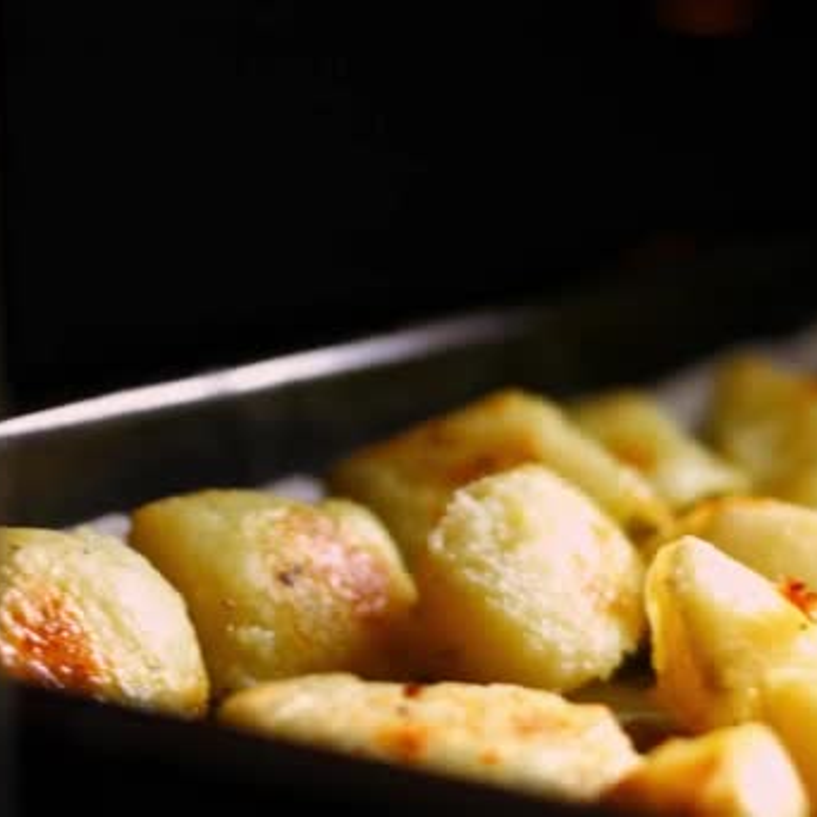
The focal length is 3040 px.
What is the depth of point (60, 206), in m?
0.615
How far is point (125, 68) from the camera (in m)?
0.632
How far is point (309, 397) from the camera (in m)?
0.617
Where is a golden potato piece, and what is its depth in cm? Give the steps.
Position in the image: (445, 732)
Endpoints: (225, 703), (636, 756)
Size in the image = √((636 - 225)² + (756 - 703)²) = 414 px
True size ≈ 5.8 cm
Depth = focal length × true size / size in the image = 3040 × 5.8 / 414 = 42.6 cm
